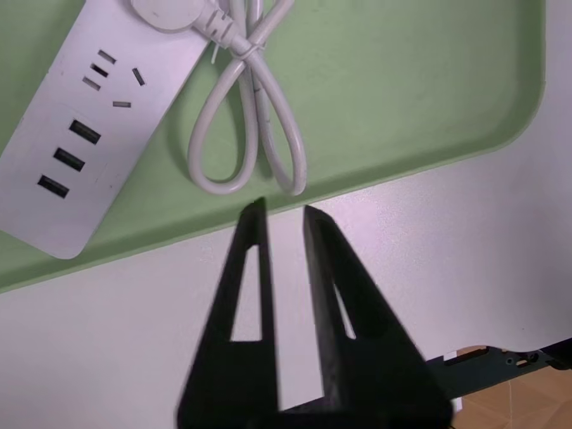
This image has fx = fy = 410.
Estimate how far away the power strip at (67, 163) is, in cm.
18.6
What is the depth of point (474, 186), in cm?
25.8
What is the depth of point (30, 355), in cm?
23.1
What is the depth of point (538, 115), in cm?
25.2
